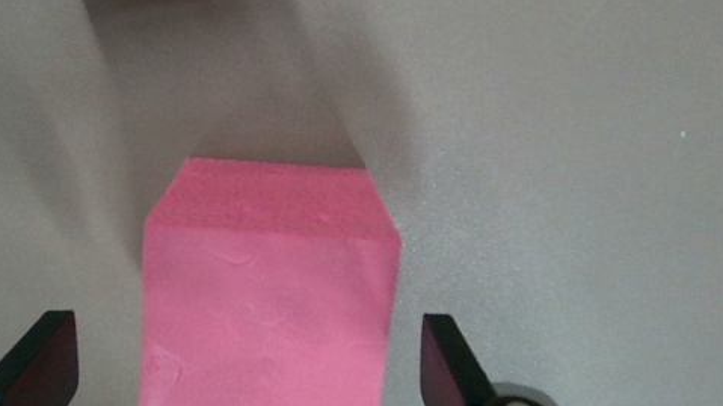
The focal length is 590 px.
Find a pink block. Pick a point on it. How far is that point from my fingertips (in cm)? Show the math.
Where the fingertips would meet: at (248, 346), depth ~ 16.4 cm
Pink block: at (272, 258), depth ~ 13.5 cm
Ahead = object depth - fingertip depth = 13.5 - 16.4 = -2.9 cm
Right of the fingertips ~ 0.7 cm
Down from the fingertips ~ -3.2 cm
Straight-line distance = sqrt(ahead**2 + right**2 + down**2) = sqrt((-2.9)**2 + 0.7**2 + (-3.2)**2) = 4.4 cm
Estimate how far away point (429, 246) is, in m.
0.20
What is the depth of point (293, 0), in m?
0.18
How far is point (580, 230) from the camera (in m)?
0.20
